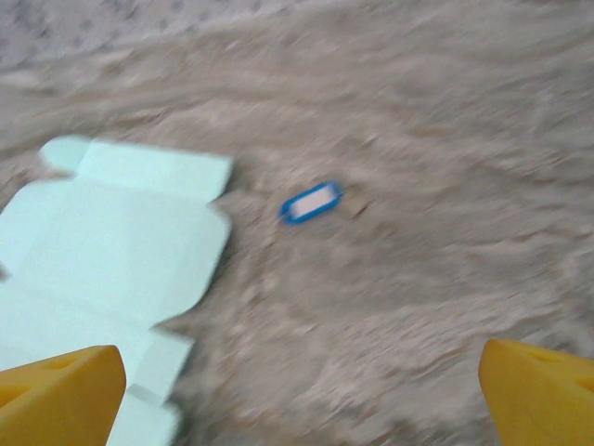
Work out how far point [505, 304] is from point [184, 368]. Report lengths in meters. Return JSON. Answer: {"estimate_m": 0.202}
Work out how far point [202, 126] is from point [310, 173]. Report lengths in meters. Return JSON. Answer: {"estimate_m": 0.118}
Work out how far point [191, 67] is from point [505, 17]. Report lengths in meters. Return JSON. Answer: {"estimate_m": 0.305}
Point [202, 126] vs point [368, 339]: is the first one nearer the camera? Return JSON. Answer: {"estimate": false}
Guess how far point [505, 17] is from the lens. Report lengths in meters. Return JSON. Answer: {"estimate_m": 0.327}
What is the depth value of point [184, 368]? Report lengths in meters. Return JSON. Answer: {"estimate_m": 0.231}
